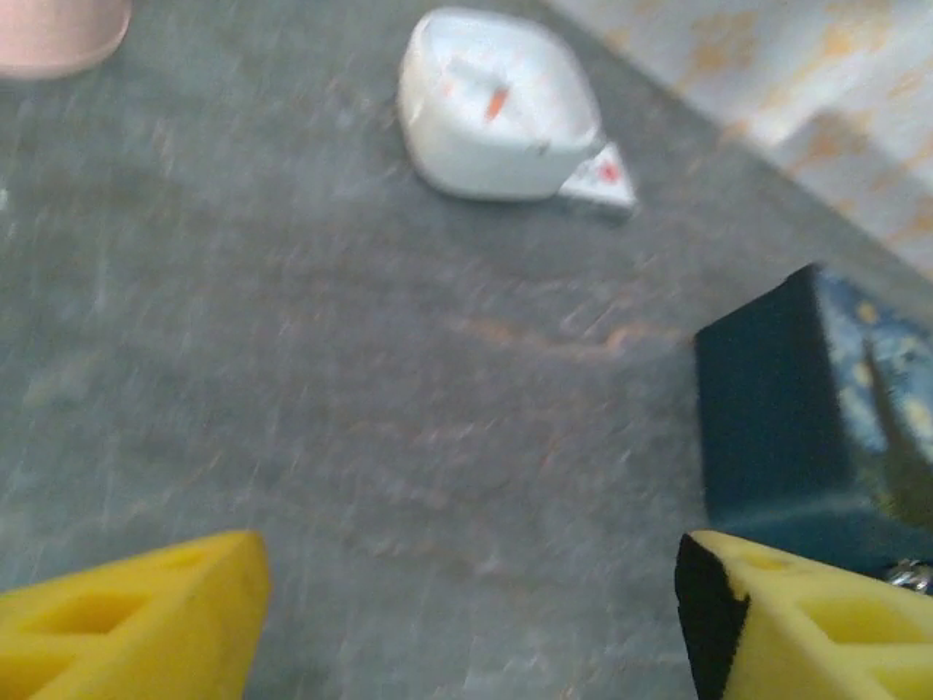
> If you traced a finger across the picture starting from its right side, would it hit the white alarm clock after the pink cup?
No
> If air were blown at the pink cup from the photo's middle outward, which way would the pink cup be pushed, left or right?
Left
